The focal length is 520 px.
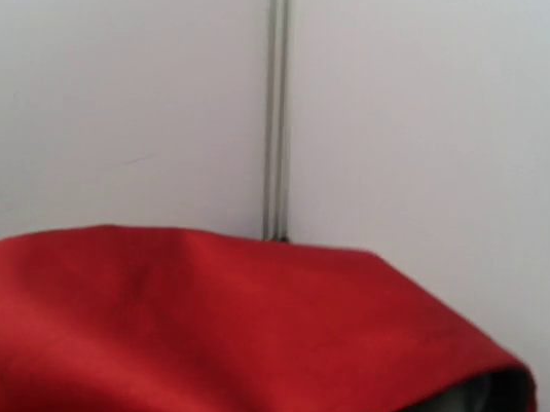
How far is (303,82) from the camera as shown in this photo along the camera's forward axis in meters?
0.809

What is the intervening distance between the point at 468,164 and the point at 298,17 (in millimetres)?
365

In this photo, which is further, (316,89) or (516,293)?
(316,89)

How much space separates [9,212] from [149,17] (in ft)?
1.124

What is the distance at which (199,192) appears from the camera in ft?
2.883

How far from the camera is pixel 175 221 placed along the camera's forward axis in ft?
2.865

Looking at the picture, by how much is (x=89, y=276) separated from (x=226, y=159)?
0.735 m

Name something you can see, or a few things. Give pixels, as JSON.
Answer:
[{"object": "red fabric", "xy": [205, 342]}]

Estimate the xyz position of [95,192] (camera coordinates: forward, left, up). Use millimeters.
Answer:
(771, 273, 20)

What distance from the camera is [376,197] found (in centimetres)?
72.3

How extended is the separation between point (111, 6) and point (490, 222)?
0.561 m

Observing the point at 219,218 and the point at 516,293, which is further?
the point at 219,218

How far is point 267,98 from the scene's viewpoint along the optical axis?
2.847ft

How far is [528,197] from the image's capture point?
52.0 cm

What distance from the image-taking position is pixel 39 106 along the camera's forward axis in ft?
2.209

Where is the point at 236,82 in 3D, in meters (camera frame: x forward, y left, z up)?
(0.837, 0.062, 0.200)

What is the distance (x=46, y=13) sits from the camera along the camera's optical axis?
630mm
